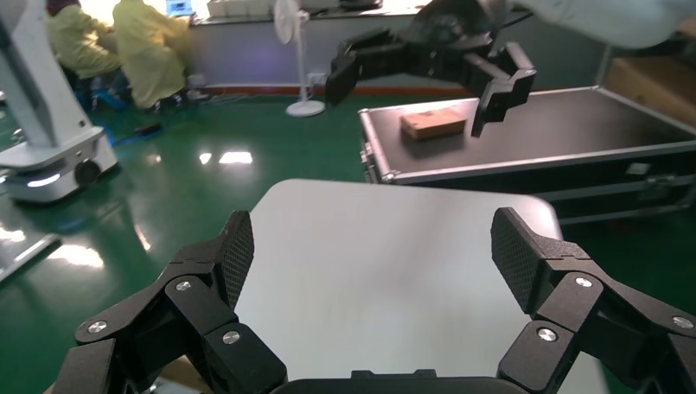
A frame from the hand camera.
In the actual world, the black flight case at column 533, row 136 is how far from the point at column 155, row 124 in m? Round it.
Close to 2.8 m.

Estimate how far from the lens the black flight case at column 533, row 136 is. (in m) Round it.
Approximately 1.5 m.

Does the point at column 499, row 231 appear closer to the camera than the point at column 220, row 57 in this picture?
Yes.

i need the depth for the point at column 75, row 121
(in m) Round it.
It's about 2.3 m away.

What distance is the point at column 276, row 134 from the camera at in m? Round it.
2.9 m, roughly.

Let me know the depth of the point at column 262, row 178. (in m) Round it.
2.3 m, roughly.

checking depth order, the point at column 155, row 124 or the point at column 425, row 301 nearer the camera?
It's the point at column 425, row 301.

